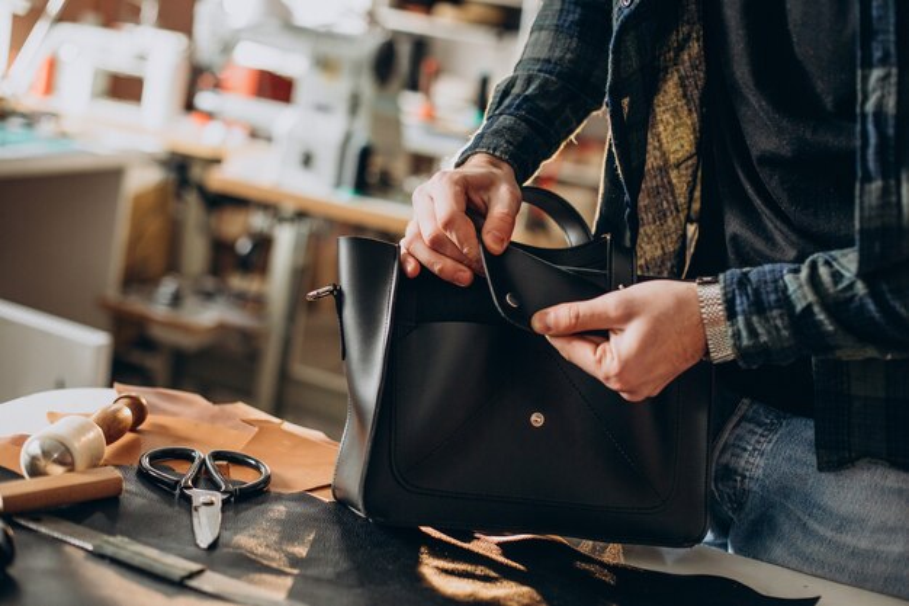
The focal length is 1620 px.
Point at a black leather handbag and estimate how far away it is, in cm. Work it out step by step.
Location: (508, 403)
Endpoints: (317, 295), (706, 502)
Span in the image = sqrt((706 - 317)^2 + (502 - 295)^2) = 441 px
Real span: about 37.8 cm
Distance from the camera = focal length * real span / span in the image = 1620 * 37.8 / 441 = 138.9 cm
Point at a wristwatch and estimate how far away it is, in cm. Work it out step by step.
Location: (715, 318)
Endpoints: (706, 278), (722, 361)
Span in the image = sqrt((722 - 706)^2 + (361 - 278)^2) = 85 px
Real span: about 7.2 cm
Distance from the camera = focal length * real span / span in the image = 1620 * 7.2 / 85 = 137.2 cm
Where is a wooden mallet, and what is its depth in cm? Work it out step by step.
Location: (80, 438)
Endpoints: (22, 468), (147, 404)
Span in the image = sqrt((147 - 22)^2 + (468 - 404)^2) = 140 px
Real span: about 11.7 cm
Distance from the camera = focal length * real span / span in the image = 1620 * 11.7 / 140 = 135.4 cm
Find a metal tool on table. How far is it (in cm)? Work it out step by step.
Location: (198, 477)
Endpoints: (140, 467), (263, 491)
Span in the image = sqrt((263 - 140)^2 + (491 - 467)^2) = 125 px
Real span: about 10.8 cm
Distance from the camera = focal length * real span / span in the image = 1620 * 10.8 / 125 = 140.0 cm
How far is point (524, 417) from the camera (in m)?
1.38
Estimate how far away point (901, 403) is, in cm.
145.2
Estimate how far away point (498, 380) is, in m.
1.38
